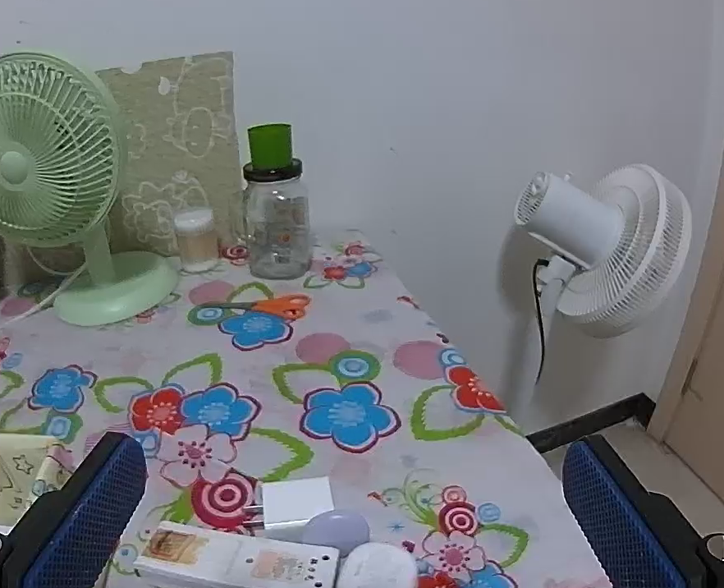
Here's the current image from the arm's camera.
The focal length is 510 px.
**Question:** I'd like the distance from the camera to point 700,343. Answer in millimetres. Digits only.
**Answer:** 1081

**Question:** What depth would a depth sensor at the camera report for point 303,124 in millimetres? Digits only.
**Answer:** 686

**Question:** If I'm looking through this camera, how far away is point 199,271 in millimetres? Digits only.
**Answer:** 650

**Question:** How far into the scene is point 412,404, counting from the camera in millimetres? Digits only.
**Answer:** 418

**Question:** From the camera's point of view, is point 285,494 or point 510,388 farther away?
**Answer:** point 510,388

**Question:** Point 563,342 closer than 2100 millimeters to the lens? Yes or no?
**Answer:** Yes.

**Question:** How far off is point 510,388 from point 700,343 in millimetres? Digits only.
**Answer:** 547

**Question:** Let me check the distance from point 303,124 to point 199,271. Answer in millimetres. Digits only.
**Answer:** 251

